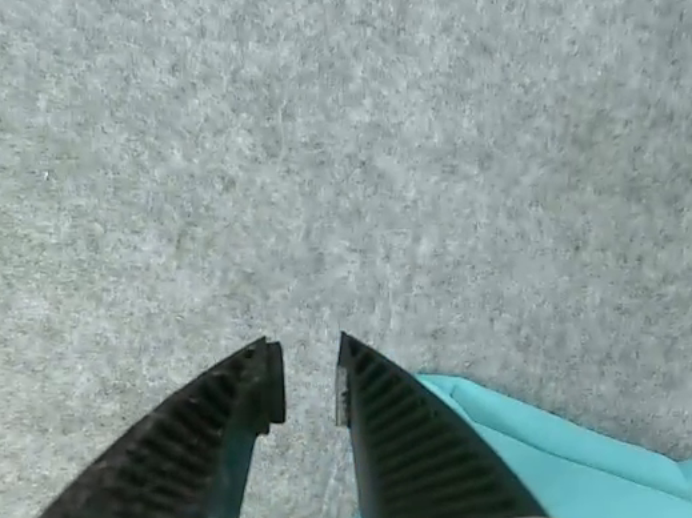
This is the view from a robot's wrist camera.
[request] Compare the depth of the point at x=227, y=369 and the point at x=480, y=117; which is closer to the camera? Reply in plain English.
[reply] Closer: the point at x=227, y=369
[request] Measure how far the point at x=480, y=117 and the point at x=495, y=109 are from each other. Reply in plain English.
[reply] It comes to 0.3 in.
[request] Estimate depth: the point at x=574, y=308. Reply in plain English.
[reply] That's 11.2 in.
